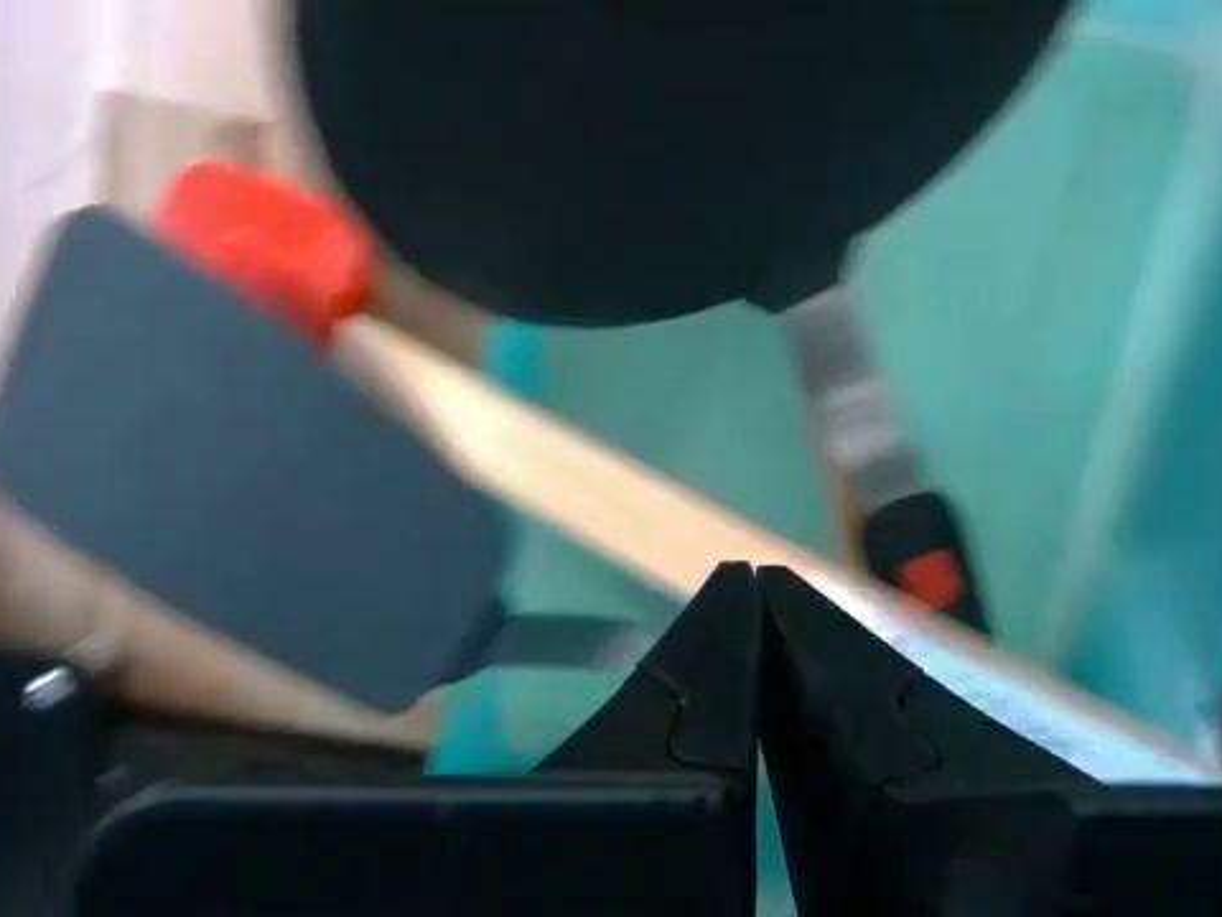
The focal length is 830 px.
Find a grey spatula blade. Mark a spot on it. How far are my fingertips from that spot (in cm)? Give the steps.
Where the fingertips would meet: pixel (746, 609), depth ≈ 11.0 cm
Grey spatula blade: pixel (187, 444), depth ≈ 17.4 cm
Forward = object depth - fingertip depth = 17.4 - 11.0 = 6.4 cm
Right of the fingertips ≈ -11.3 cm
Down from the fingertips ≈ -2.4 cm
Straight-line distance = √(forward² + right² + down²) = √(6.4² + (-11.3)² + (-2.4)²) = 13.2 cm
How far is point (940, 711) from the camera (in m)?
0.066
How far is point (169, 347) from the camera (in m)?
0.171
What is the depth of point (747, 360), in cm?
24.7
